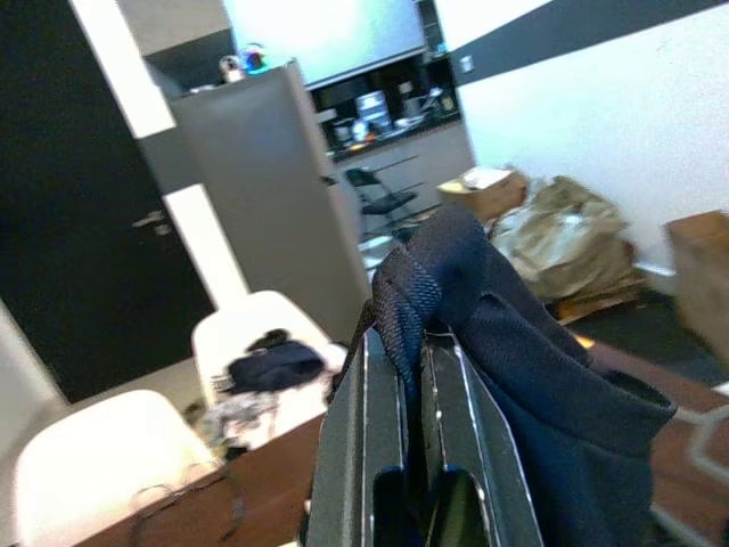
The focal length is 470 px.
Q: How far is the surface at [350, 374] located from the surface at [594, 449]? Tell me briefly.
A: About 6.6 cm.
Q: Is the surface at [485, 327] more than 6 cm from where the picture was taken? Answer yes or no.
A: yes
Q: In terms of depth, which comes first from the camera: the surface at [594, 449] or the surface at [245, 369]? Tell me briefly.
A: That would be the surface at [594, 449].
Q: Which of the two, the surface at [350, 374] or the surface at [465, 337], is further from the camera? Tell me briefly.
A: It would be the surface at [465, 337].
